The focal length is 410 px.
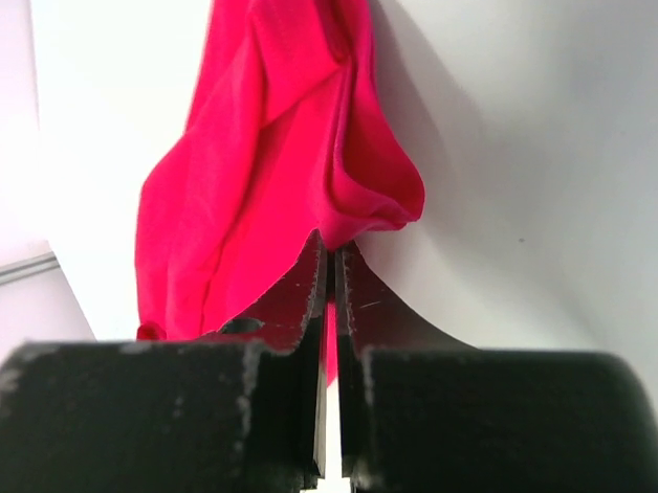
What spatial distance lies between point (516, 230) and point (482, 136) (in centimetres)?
4.2

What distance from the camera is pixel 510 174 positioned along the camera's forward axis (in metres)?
0.157

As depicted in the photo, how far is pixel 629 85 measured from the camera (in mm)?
122

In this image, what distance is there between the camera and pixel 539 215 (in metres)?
0.154

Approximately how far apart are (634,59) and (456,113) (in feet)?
0.206

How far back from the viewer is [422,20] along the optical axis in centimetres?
16.4

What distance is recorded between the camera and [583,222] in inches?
5.63

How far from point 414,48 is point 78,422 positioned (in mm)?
181

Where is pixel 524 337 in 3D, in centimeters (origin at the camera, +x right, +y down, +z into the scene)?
(8.6, 4.0, 17.0)

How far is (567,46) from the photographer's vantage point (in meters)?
0.132

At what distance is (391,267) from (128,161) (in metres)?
0.331

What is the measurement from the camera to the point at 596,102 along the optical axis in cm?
13.0

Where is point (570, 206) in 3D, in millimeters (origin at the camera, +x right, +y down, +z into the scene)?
(91, -15, 145)

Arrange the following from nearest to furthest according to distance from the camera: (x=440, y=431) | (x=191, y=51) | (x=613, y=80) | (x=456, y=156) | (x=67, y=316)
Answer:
(x=440, y=431), (x=613, y=80), (x=456, y=156), (x=191, y=51), (x=67, y=316)

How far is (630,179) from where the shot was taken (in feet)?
0.423

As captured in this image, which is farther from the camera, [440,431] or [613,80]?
[613,80]

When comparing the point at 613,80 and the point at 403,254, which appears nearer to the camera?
the point at 613,80

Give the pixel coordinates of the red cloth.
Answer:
(265,184)
